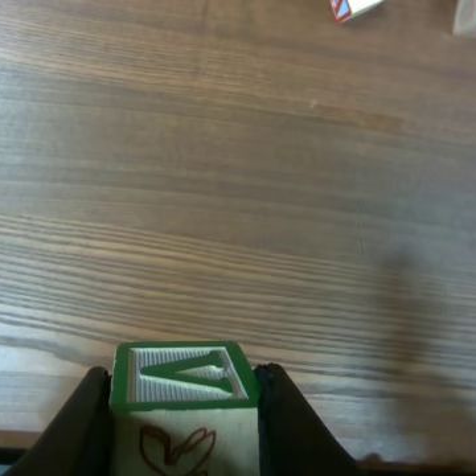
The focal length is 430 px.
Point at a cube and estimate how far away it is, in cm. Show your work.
Position in the image: (184, 394)
Edge pixels: (111, 408), (257, 408)
Apparent size = 257 - 111 = 146 px
Physical size ≈ 2.6 cm
Distance from the camera = focal length × physical size / apparent size = 430 × 2.6 / 146 = 7.7 cm
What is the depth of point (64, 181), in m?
0.369
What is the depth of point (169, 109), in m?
0.364
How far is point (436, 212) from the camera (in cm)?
40.0
